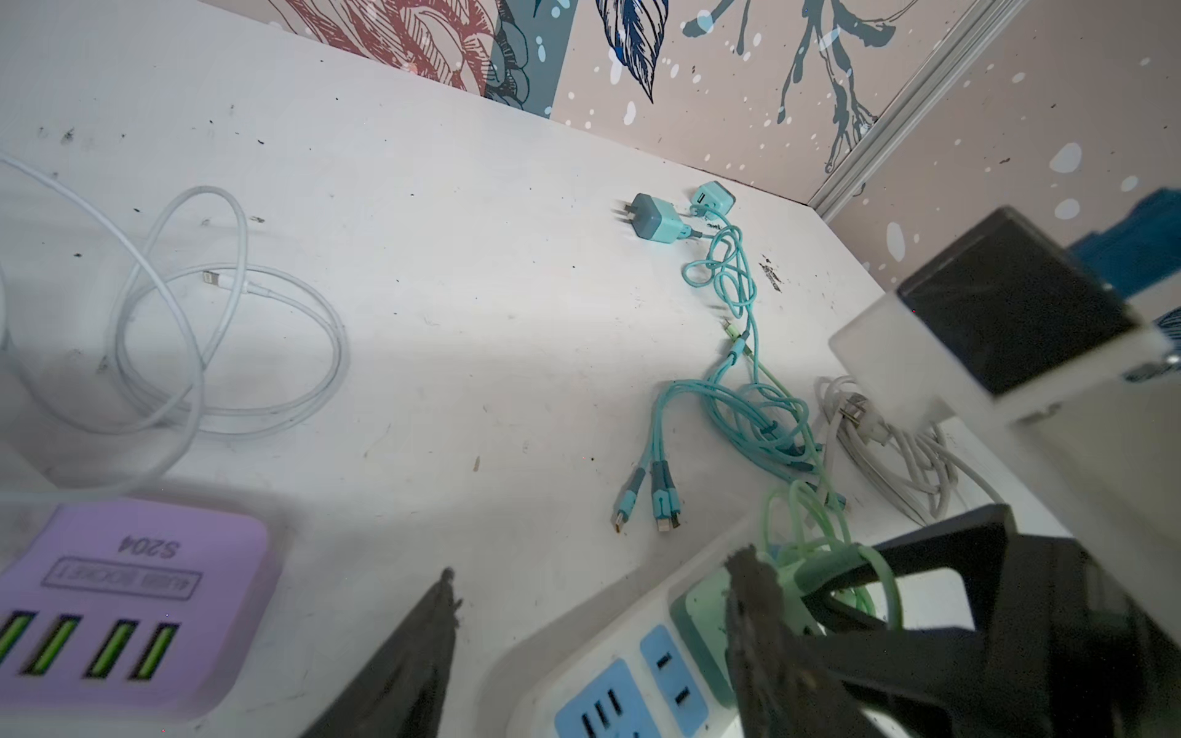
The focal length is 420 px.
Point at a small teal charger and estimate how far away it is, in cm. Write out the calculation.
Location: (659, 220)
Edge pixels: (635, 196), (673, 242)
Span in pixels = √((673 - 635)² + (242 - 196)²) = 60 px
Actual span ≈ 5.9 cm
Distance = focal length · actual span / span in pixels = 420 · 5.9 / 60 = 41.3 cm
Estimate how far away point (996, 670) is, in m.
0.084
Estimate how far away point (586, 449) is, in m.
0.250
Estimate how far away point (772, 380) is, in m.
0.375
